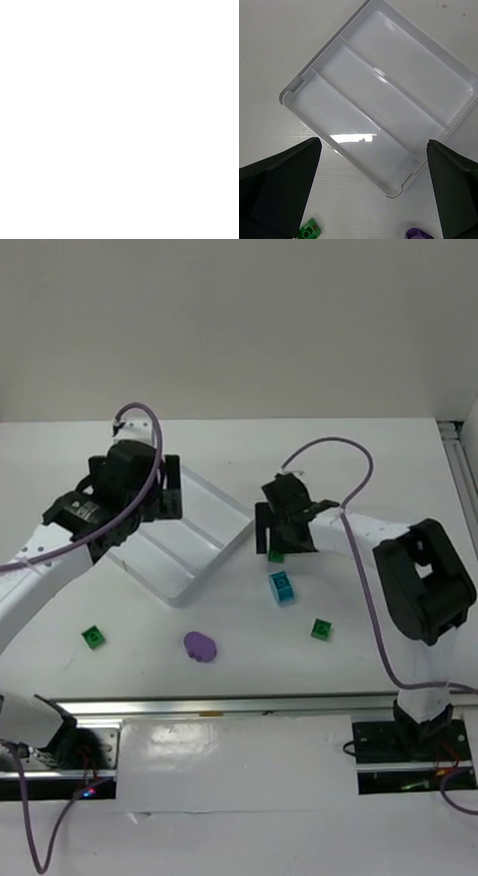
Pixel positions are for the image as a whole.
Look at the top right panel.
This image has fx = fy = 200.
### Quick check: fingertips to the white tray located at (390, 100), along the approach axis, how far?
189 mm

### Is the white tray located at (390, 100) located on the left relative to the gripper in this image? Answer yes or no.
No

